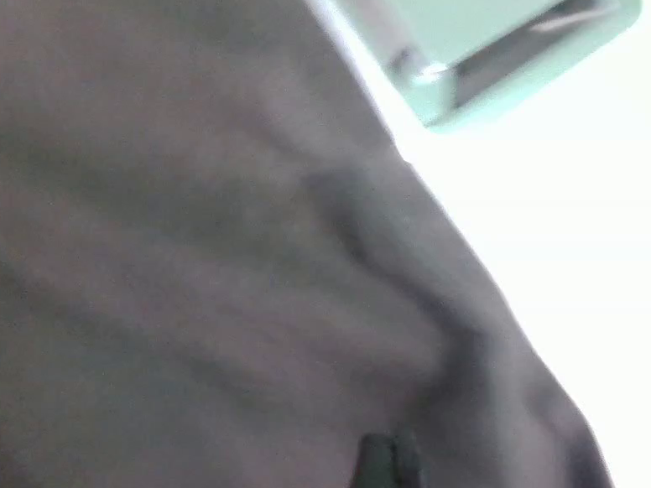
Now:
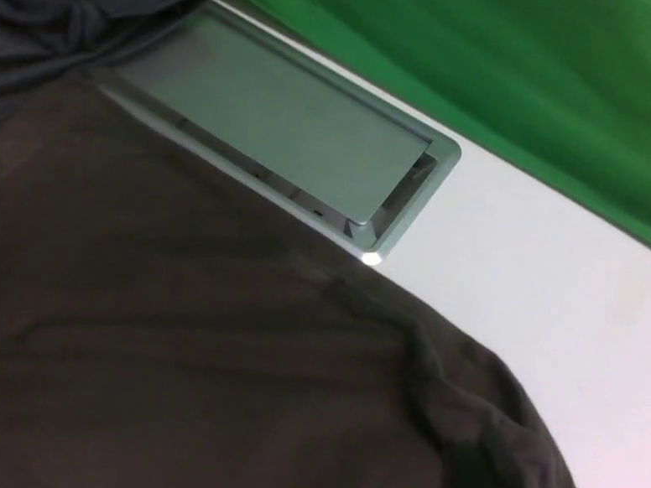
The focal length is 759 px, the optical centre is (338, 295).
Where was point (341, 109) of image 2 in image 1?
out of view
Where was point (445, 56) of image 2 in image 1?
out of view
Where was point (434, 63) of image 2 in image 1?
out of view
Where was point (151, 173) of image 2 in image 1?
out of view
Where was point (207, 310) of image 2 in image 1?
[18, 124]
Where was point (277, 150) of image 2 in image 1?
out of view
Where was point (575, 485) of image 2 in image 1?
out of view
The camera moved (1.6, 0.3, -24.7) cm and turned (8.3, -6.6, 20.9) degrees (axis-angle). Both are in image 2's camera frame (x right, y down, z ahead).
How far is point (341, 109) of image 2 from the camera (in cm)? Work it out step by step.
Same point in image 1: out of view, so can't triangulate
Estimated depth ≈ 52.4 cm
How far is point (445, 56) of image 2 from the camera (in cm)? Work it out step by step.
Same point in image 1: out of view, so can't triangulate
Estimated depth ≈ 50.4 cm
